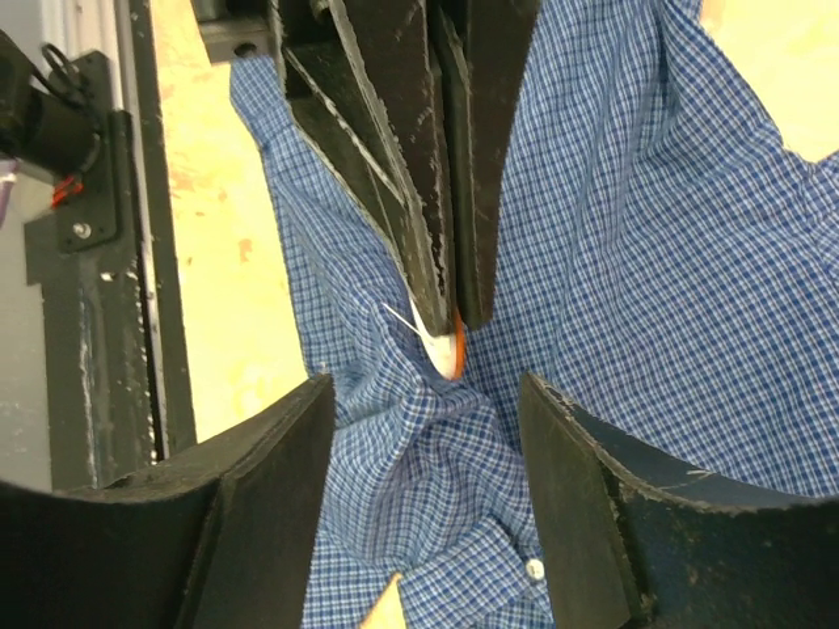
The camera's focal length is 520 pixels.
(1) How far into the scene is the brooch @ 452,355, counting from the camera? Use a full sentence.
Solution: In this image, the depth of the brooch @ 452,355 is roughly 0.143 m.
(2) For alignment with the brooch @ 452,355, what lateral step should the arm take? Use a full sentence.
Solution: The lateral offset of the brooch @ 452,355 from the gripper fingertips is 0.008 m to the right.
